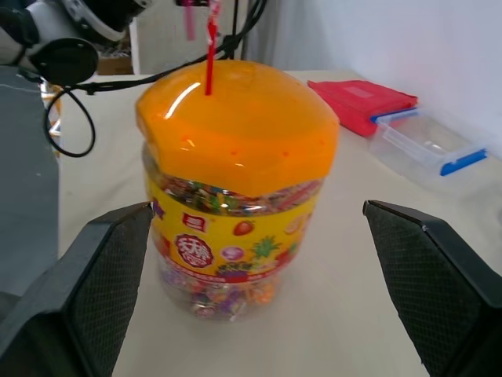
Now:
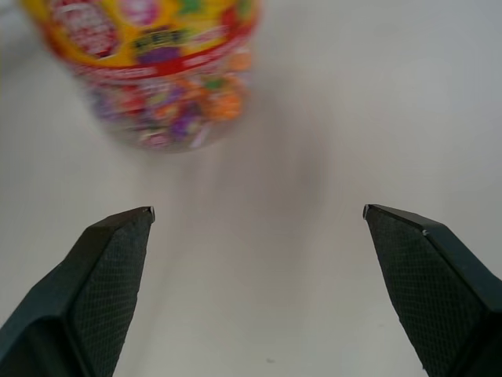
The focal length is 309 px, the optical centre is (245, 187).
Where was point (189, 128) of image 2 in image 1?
[232, 307]
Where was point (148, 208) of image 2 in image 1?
on the gripper
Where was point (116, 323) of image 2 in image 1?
on the gripper
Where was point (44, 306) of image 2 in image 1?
on the gripper
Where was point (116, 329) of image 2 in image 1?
on the gripper
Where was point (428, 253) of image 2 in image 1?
on the gripper
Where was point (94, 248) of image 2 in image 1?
on the gripper
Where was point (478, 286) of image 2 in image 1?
on the gripper
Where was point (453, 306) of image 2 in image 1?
on the gripper
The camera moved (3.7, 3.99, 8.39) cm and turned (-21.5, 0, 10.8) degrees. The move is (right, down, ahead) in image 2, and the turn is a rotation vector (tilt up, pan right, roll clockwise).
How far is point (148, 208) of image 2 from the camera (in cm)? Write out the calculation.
Same point in image 1: it moves with the camera, so can't triangulate
Depth by eye ≈ 9.5 cm
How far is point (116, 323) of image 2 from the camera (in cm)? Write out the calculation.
Same point in image 1: it moves with the camera, so can't triangulate
Depth by eye ≈ 7.0 cm
